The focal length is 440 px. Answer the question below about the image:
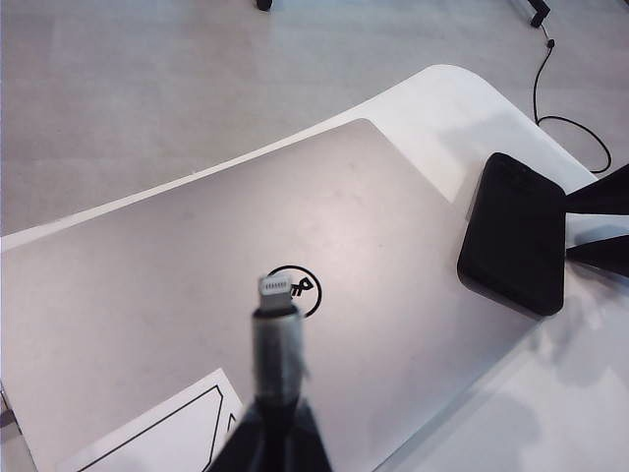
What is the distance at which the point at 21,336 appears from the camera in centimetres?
24.8

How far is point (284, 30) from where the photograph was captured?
65.72 inches

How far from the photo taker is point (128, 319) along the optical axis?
265 millimetres

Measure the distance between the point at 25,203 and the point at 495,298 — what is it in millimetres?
1125

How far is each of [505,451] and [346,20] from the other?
71.68 inches

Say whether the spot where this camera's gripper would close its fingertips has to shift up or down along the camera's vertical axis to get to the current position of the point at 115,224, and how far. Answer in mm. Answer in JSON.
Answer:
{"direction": "up", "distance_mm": 46}

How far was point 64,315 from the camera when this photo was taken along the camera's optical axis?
0.851 feet

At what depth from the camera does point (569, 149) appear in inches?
63.89

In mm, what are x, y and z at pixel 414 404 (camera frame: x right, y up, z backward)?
(56, -102, -273)

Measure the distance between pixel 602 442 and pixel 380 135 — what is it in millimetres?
286

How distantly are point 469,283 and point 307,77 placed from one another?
1362 millimetres

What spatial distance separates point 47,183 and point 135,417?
1.075m

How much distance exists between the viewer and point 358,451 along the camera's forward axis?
0.824 feet

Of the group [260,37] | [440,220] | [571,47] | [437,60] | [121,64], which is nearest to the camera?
[440,220]

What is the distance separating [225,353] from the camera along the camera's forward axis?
26.6 cm

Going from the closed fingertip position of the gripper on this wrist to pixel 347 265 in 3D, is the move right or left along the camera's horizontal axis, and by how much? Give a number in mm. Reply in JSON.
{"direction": "right", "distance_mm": 27}

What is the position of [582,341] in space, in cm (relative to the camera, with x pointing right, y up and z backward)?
(19.9, -8.0, -34.4)

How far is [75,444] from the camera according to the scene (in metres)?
0.225

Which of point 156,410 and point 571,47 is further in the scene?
point 571,47

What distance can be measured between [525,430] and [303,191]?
0.226m

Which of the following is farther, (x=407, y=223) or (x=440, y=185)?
(x=440, y=185)

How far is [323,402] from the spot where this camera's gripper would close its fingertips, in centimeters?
17.7

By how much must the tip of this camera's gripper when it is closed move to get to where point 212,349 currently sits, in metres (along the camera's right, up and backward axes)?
(-0.056, -0.029, -0.171)

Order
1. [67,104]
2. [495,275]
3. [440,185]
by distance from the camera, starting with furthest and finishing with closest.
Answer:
[67,104] > [440,185] > [495,275]

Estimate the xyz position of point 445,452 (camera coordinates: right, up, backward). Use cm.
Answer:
(7.5, -13.2, -27.5)

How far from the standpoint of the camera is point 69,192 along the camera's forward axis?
1111 mm

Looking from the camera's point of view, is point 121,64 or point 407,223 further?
point 121,64
